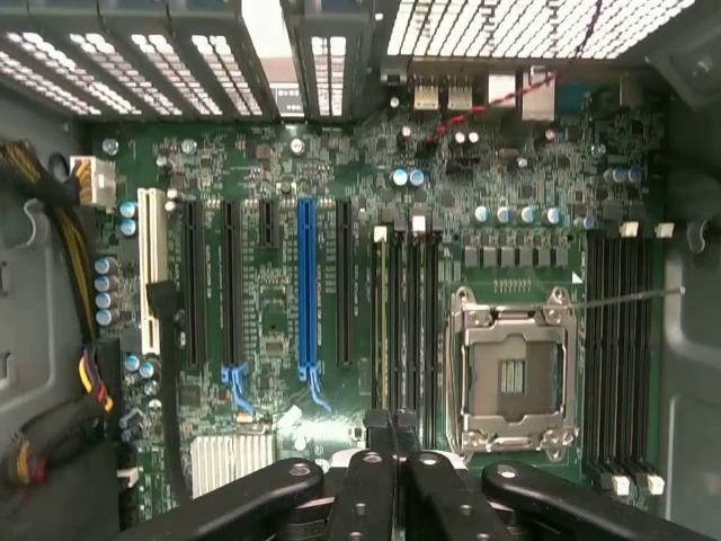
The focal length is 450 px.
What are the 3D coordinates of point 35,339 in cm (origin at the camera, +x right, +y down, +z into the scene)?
(-15.0, 3.0, 20.3)

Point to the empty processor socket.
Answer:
(512, 379)

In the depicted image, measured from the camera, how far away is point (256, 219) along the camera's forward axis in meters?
0.245

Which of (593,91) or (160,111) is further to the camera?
(593,91)

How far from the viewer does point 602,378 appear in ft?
0.845

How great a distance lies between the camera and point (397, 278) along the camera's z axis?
0.814ft

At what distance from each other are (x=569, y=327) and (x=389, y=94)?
0.166 metres

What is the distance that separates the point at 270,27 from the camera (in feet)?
0.468

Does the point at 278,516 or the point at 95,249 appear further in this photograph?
the point at 95,249

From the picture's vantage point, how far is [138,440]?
247 millimetres

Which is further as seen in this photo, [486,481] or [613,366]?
[613,366]

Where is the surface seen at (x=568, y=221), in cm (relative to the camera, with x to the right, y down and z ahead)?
(12.0, -3.1, 25.4)

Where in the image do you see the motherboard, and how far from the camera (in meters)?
[281, 169], 0.244 meters

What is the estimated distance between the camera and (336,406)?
0.251 m

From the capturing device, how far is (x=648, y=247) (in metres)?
0.253

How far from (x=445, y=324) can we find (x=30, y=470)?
0.203 metres

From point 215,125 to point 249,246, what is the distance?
68mm

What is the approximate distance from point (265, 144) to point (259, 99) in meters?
0.035

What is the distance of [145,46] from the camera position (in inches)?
6.04
